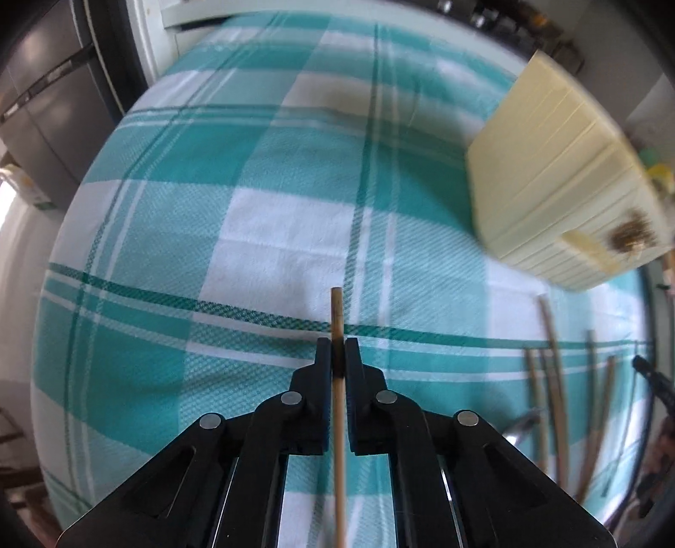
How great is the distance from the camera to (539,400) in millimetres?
137

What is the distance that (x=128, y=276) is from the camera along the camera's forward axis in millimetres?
124

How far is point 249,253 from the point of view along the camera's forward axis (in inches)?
5.57

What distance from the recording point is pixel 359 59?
0.24 m

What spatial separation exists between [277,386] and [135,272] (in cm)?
11.0

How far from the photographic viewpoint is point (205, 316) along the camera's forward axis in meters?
0.13

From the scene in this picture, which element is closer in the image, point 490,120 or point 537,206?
point 537,206

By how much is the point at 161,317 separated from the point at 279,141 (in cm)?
14.3

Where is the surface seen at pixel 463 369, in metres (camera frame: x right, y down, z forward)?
(0.076, 0.057, 0.139)

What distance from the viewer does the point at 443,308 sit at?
149 mm

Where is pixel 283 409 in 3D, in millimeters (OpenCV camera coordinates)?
(-16, 39, 68)

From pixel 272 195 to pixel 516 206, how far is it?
15.5cm

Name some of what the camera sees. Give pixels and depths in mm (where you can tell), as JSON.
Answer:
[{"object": "wooden chopstick", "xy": [337, 308], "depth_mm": 123}, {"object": "bench", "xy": [252, 236], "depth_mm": 145}, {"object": "cream ribbed utensil holder", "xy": [559, 198]}]

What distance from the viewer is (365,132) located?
189mm

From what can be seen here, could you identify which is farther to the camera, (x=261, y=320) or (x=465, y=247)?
(x=465, y=247)

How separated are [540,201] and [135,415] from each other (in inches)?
10.30

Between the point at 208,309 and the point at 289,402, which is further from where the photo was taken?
the point at 208,309

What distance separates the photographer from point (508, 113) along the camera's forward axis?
5.49 inches
